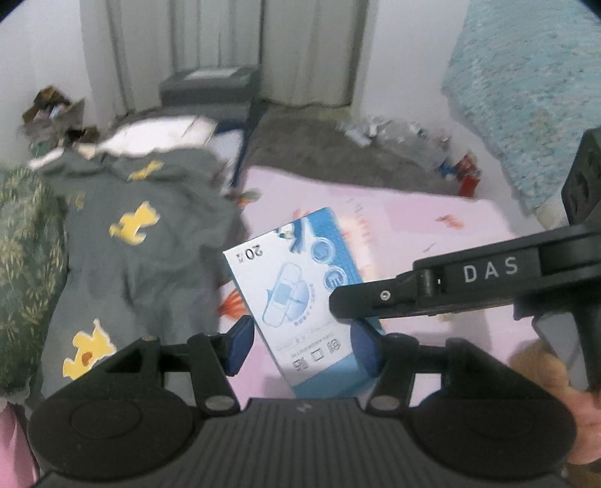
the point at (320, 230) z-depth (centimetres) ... 17
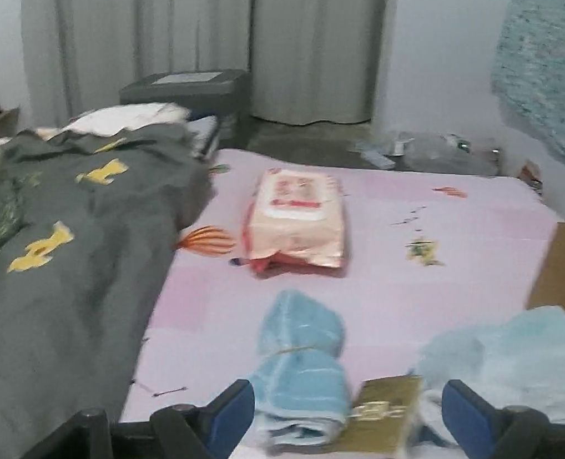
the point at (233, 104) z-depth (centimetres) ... 181
